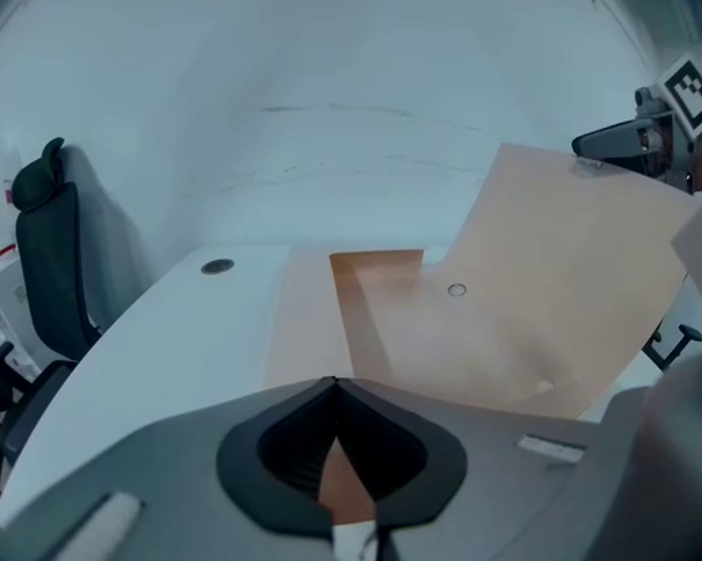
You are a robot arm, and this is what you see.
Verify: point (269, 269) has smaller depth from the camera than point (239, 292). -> nope
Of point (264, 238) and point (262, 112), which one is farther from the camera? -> point (264, 238)
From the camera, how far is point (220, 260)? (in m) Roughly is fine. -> 0.41 m
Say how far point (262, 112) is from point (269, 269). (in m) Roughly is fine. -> 0.35 m
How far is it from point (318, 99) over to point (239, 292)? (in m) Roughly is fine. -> 0.43 m
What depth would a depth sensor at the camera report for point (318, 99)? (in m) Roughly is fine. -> 0.35 m
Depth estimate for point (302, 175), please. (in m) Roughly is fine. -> 0.43 m
